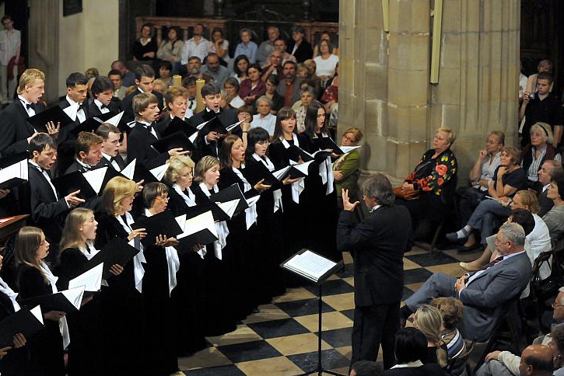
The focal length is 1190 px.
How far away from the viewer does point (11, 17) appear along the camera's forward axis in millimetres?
18030

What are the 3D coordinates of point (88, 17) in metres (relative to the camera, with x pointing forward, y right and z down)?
(17.33, -2.83, -2.50)

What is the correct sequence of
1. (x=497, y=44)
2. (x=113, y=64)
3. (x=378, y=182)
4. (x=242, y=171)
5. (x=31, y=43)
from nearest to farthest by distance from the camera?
(x=378, y=182), (x=242, y=171), (x=497, y=44), (x=113, y=64), (x=31, y=43)

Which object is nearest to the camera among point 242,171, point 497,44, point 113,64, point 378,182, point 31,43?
point 378,182

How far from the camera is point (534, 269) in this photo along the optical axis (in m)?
9.13

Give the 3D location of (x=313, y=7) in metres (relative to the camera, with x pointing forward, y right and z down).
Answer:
(18.54, 0.50, -2.82)

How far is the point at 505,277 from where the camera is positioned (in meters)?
8.43

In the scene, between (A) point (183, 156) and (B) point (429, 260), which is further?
(B) point (429, 260)

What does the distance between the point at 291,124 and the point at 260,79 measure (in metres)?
4.24

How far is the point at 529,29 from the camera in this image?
51.6ft

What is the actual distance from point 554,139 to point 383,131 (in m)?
1.95

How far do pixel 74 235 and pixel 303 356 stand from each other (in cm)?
223

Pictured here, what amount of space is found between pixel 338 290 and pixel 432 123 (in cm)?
220

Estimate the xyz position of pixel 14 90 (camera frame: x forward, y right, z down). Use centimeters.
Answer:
(1774, -400, -146)

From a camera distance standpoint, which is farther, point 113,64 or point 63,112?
point 113,64

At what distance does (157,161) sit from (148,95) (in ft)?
4.06

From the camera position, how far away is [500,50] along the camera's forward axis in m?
11.5

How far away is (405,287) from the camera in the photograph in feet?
34.0

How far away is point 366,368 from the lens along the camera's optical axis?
6151mm

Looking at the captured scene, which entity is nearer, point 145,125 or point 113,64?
point 145,125

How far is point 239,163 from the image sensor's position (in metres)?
9.61

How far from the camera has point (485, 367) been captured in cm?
749

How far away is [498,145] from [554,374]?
4.68 meters
